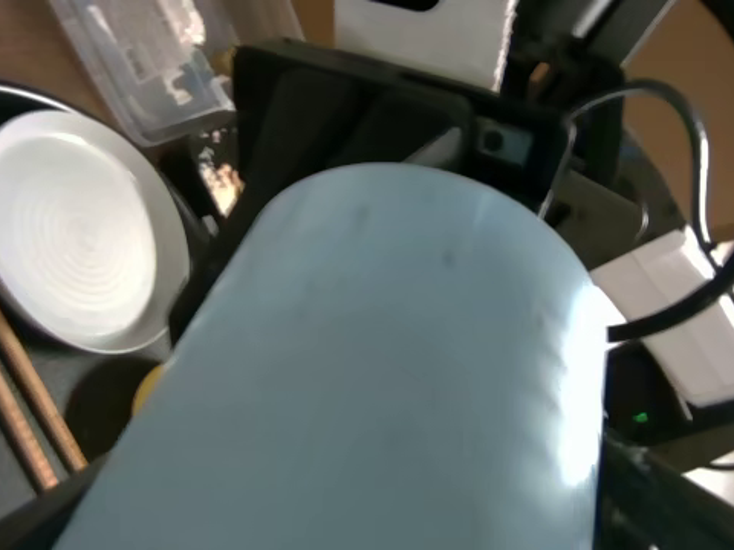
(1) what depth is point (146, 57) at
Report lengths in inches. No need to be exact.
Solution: 18in
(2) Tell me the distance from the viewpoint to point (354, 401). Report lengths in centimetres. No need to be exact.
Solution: 7cm
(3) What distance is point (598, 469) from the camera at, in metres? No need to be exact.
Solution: 0.08m
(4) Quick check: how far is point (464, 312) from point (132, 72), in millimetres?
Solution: 491mm
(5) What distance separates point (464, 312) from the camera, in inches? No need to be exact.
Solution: 3in
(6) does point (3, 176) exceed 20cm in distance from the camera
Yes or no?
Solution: Yes
